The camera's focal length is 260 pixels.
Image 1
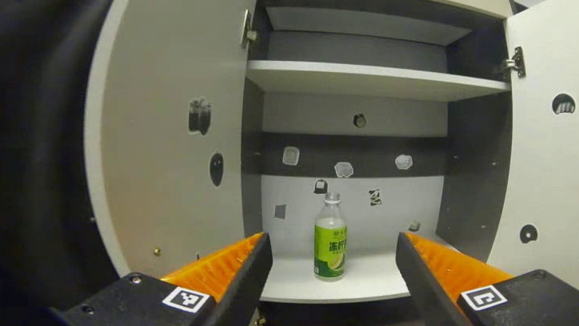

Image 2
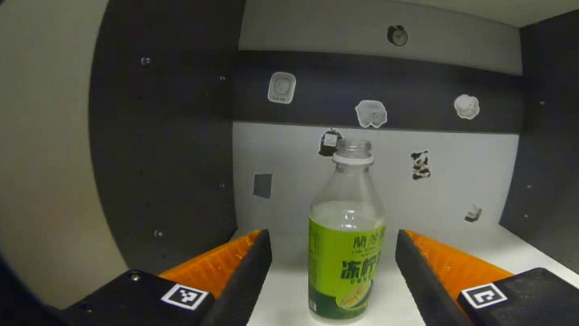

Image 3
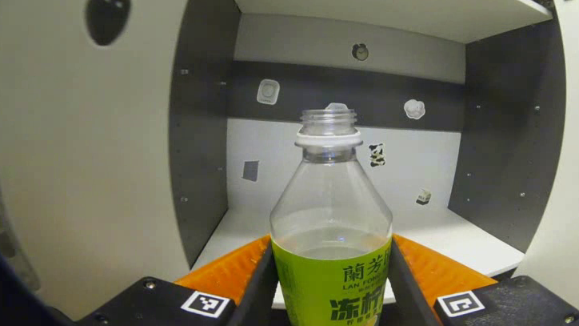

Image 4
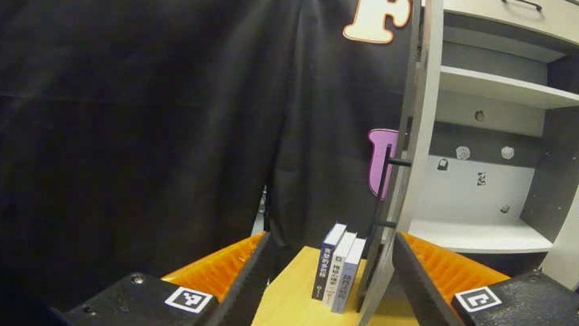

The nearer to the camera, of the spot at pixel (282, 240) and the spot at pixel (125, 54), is the spot at pixel (125, 54).
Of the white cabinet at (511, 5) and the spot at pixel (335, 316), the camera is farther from the spot at pixel (335, 316).
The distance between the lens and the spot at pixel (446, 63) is 0.636m.
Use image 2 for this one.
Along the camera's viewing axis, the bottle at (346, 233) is 0.179m out.
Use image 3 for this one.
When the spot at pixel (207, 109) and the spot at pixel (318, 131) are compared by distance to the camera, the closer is the spot at pixel (318, 131).
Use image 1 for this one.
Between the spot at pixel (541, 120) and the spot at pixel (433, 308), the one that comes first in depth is the spot at pixel (433, 308).
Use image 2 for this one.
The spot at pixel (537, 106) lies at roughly 0.260m from the camera.
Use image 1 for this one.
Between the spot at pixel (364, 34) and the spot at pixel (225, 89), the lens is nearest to the spot at pixel (225, 89).
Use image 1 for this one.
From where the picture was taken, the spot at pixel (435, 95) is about 0.509m away.
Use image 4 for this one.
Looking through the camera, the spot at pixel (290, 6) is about 0.781m away.
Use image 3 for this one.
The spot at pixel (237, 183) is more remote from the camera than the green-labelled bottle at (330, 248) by 0.380m.
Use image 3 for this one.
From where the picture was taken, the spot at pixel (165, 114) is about 0.199m away.
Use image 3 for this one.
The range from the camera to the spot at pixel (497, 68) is 0.332m.
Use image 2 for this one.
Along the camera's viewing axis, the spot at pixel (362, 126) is 0.344m out.
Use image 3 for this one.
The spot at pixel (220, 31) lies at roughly 0.333m from the camera.
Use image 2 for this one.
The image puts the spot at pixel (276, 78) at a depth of 0.341m.
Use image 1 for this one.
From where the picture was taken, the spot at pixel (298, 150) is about 0.629m away.
